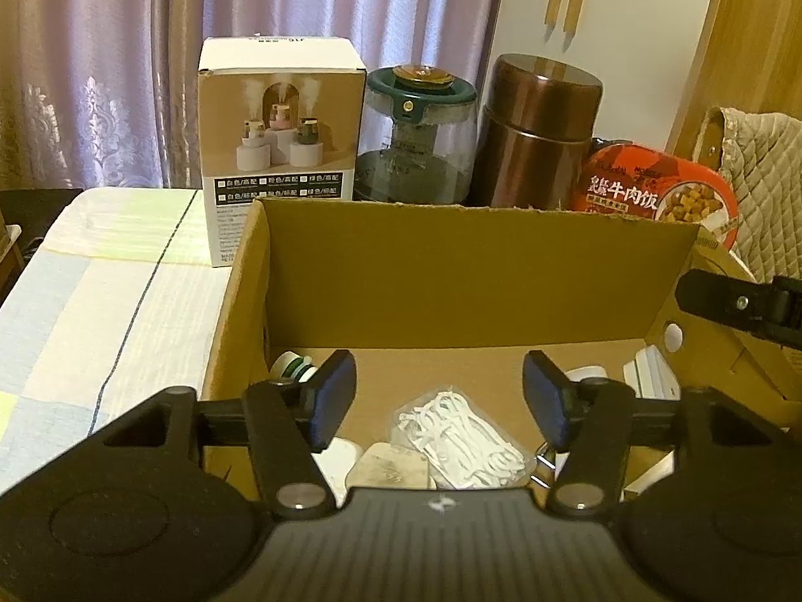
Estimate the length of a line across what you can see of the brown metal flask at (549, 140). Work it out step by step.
Actual span ≈ 10.7 cm
Edge pixels: (482, 125), (588, 150)
Span in the image = √((588 − 482)² + (150 − 125)²) = 109 px
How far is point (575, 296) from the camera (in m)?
0.36
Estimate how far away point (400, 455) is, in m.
0.25
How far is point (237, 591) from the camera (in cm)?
4.0
